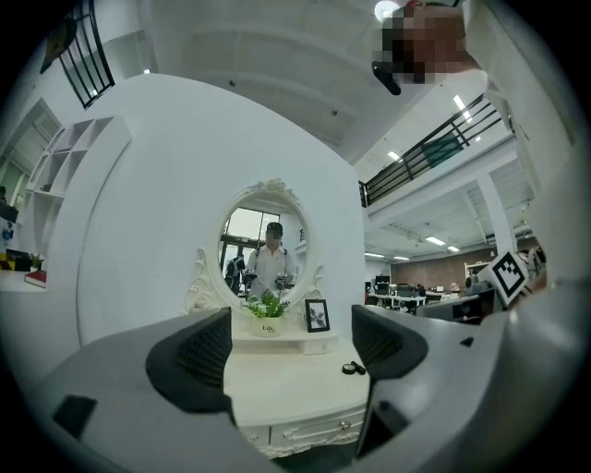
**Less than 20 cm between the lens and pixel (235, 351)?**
no

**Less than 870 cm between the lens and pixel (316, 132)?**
yes

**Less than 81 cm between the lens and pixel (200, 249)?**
yes

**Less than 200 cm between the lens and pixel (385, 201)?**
no

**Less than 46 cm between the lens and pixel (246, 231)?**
no

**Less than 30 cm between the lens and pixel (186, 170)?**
no

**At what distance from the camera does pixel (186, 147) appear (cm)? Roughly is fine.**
70 cm

